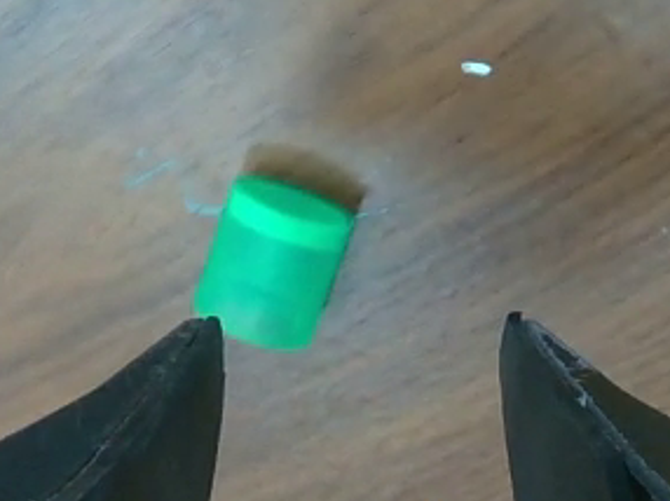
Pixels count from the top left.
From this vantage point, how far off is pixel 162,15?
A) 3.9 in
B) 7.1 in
B

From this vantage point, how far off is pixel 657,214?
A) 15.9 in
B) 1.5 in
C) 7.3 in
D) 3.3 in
C

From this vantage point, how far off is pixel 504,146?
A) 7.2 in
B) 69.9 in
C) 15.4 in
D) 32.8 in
A

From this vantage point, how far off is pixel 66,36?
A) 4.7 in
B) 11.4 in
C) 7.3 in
C

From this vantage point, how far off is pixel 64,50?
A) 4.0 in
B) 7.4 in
B

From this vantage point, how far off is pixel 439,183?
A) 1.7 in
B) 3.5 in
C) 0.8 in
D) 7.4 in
D

